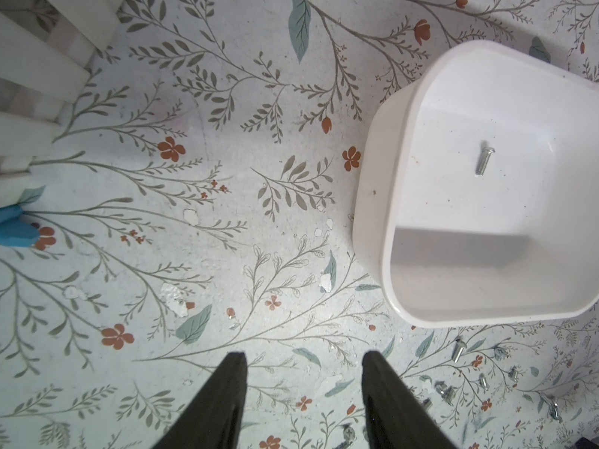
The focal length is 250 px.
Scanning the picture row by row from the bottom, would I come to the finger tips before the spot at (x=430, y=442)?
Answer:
No.
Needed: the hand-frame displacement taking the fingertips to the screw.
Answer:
Right 15.2 cm / up 3.4 cm / forward 15.8 cm.
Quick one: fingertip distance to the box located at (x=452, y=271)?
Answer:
20.2 cm.
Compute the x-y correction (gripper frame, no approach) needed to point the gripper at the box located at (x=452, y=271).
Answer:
Right 13.7 cm / down 6.1 cm.
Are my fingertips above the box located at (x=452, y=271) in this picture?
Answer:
No.
